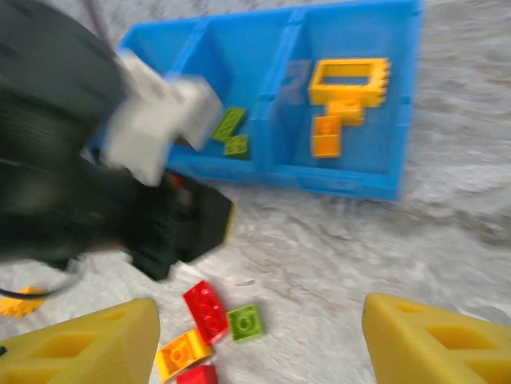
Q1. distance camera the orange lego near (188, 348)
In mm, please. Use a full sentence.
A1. Seen from the camera, the orange lego near (188, 348) lies at a depth of 332 mm.

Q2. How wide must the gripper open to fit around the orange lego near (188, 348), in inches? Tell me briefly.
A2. The orange lego near (188, 348) is roughly 1.3 in across.

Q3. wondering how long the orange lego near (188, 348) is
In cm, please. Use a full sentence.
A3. Physically, the orange lego near (188, 348) is about 5.6 cm in length.

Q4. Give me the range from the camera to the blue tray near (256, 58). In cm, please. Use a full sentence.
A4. The estimated depth of the blue tray near (256, 58) from the camera is 50.6 cm.

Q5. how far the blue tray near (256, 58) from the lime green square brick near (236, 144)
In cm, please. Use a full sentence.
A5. The straight-line distance between the blue tray near (256, 58) and the lime green square brick near (236, 144) is 16.1 cm.

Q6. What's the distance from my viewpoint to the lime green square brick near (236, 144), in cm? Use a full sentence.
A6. In this image, the depth of the lime green square brick near (236, 144) is roughly 45.2 cm.

